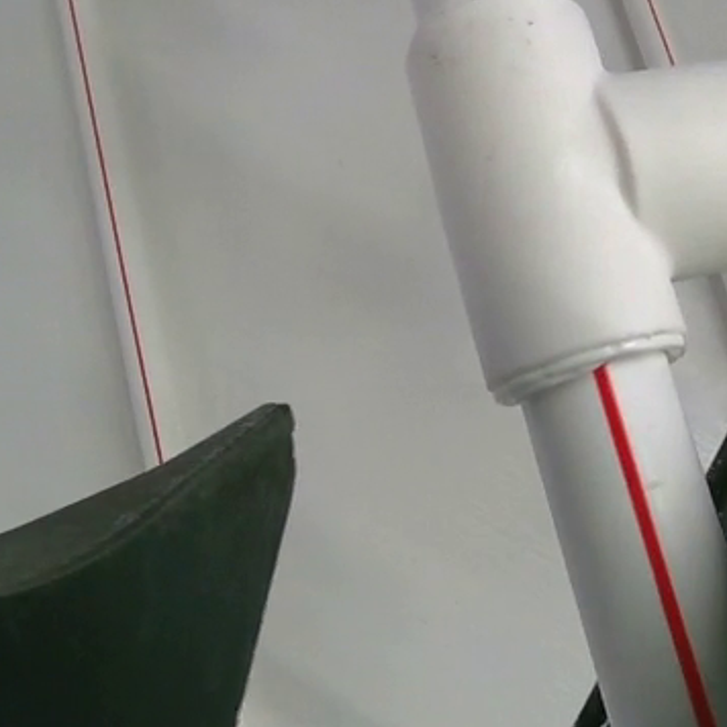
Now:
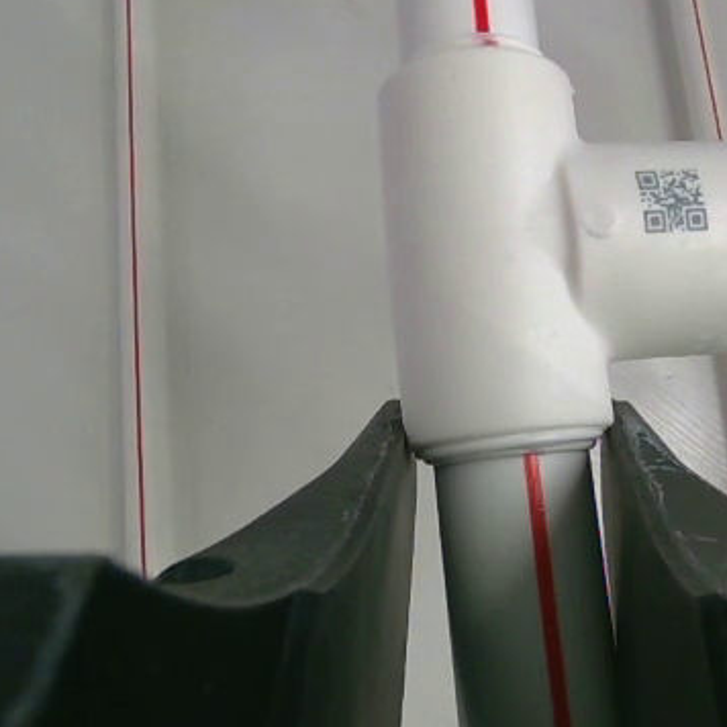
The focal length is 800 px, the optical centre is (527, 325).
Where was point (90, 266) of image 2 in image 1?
[71, 90]
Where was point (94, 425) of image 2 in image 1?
[92, 223]
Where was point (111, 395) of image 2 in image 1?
[103, 196]
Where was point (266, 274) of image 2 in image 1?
[231, 79]
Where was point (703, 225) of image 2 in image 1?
moved
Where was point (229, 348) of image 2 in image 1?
[205, 145]
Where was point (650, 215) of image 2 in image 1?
moved
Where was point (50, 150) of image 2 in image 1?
out of view
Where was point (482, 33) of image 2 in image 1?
moved
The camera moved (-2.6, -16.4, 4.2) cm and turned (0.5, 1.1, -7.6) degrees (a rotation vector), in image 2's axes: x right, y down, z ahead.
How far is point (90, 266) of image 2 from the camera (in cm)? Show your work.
Match in image 1: (71, 90)
Lens distortion: small
Without the rotation = (71, 90) rotated by (-0.5, -1.1, 7.6) degrees = (87, 35)
Parallax in y = 35 - 266 = -231 px
Pixels from centre = 35 - 325 = -290 px
Depth = (focal length * move down - pixels from centre * move ahead) / parallax = (800 * (-16.4) - (-290) * 4.2) / (-231) = (-13120 - (-1218)) / (-231) = -11902 / (-231) = 51.5 cm
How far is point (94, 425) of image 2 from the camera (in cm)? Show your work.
Match in image 1: (92, 223)
Lens distortion: small
Without the rotation = (92, 223) rotated by (-0.5, -1.1, 7.6) degrees = (90, 171)
Parallax in y = 171 - 425 = -254 px
Pixels from centre = 171 - 325 = -154 px
Depth = (focal length * move down - pixels from centre * move ahead) / parallax = (800 * (-16.4) - (-154) * 4.2) / (-254) = (-13120 - (-646.8)) / (-254) = -12473.2 / (-254) = 49.1 cm
